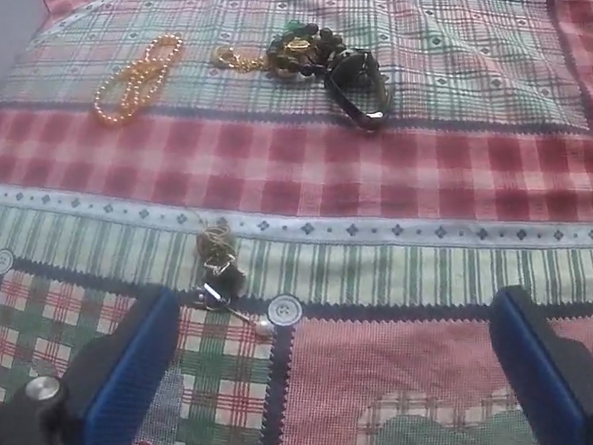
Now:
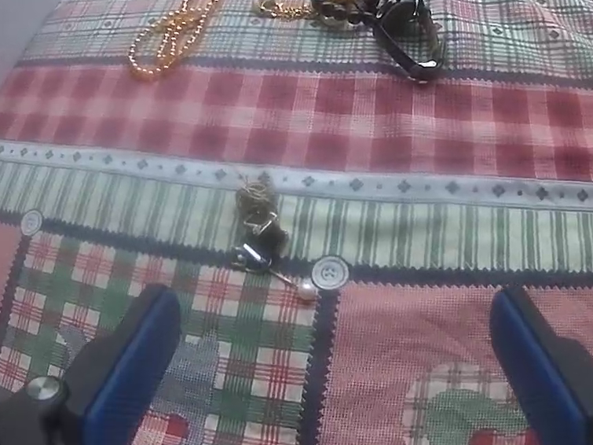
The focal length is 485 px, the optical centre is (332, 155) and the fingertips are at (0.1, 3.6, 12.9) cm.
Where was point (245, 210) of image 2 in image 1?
[205, 252]
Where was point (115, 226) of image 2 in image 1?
[83, 267]
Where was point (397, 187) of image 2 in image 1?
[346, 230]
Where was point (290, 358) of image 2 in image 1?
[249, 389]
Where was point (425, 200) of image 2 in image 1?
[372, 242]
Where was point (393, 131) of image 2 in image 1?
[342, 178]
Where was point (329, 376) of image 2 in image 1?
[287, 405]
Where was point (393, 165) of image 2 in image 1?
[342, 210]
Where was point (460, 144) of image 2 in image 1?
[405, 189]
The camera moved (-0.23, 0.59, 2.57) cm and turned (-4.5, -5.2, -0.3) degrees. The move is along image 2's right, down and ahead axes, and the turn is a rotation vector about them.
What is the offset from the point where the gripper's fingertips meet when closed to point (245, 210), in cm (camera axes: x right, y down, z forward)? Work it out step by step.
Same point in image 1: (205, 252)
Lens distortion: small
Corrected for the turn = (205, 252) rotated by (4.5, 5.2, 0.3) degrees = (252, 211)
Parallax in x = 252 - 245 = 7 px, too small to triangulate
Estimated depth ≈ 32.5 cm
Right of the camera = (x - centre x) * depth / focal length = (245 - 332) * 32.5 / 485 = -5.8 cm
Down from the camera = (y - centre y) * depth / focal length = (210 - 155) * 32.5 / 485 = 3.7 cm
From the fingertips = (right, down, depth) - fingertips = (-5.8, 3.7, 32.5) - (0.1, 3.6, 12.9) = (-5.9, 0.1, 19.6) cm
Between the fingers? no
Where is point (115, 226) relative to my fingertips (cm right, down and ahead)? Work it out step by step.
Same point in image 1: (83, 267)
Lens distortion: too large to triangulate
Estimated depth ≈ 32.6 cm
Right of the camera ≈ -15.8 cm
Down from the camera ≈ 5.2 cm
From the fingertips = (right, down, depth) - fingertips = (-15.8, 5.2, 32.6) - (0.1, 3.6, 12.9) = (-15.9, 1.6, 19.7) cm
Between the fingers? no
